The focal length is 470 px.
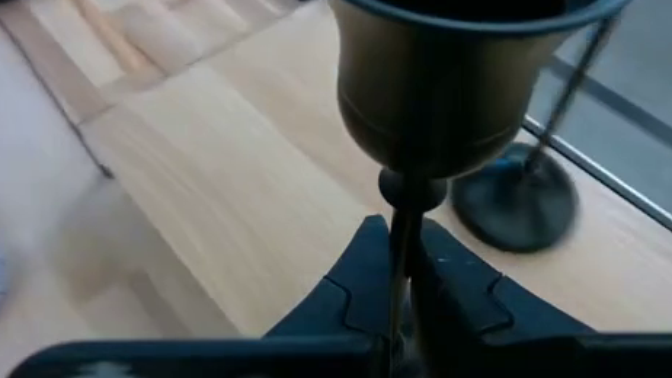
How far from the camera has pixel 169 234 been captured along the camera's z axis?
0.812 ft

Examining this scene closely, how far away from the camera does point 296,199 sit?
0.849ft

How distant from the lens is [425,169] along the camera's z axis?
8.3cm

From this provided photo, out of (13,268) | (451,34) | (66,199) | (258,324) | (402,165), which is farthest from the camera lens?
(66,199)

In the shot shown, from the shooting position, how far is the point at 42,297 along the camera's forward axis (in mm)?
278

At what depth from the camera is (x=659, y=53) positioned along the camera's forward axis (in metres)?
1.599

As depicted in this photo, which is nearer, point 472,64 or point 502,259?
point 472,64

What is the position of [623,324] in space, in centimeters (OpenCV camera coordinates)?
(13.7, 6.5, 21.9)

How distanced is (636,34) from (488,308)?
2020 millimetres

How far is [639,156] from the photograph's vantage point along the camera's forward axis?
1.355 metres

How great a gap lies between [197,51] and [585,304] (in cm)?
33.2

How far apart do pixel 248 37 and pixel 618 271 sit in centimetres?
27.3

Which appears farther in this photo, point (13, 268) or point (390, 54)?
point (13, 268)

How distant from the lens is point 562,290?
229 millimetres

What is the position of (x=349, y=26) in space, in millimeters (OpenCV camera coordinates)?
(2, -24, 67)

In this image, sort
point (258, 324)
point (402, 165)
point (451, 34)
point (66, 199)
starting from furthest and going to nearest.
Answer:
point (66, 199) > point (258, 324) > point (402, 165) > point (451, 34)

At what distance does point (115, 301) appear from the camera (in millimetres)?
276

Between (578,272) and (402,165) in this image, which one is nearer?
(402,165)

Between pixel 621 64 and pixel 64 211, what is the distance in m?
1.779

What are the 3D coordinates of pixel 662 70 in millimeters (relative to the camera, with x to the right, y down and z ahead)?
(1136, -411, 1548)

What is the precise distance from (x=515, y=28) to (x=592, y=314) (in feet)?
0.683

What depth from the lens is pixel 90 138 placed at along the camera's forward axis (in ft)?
0.926

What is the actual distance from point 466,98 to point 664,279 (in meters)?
0.225
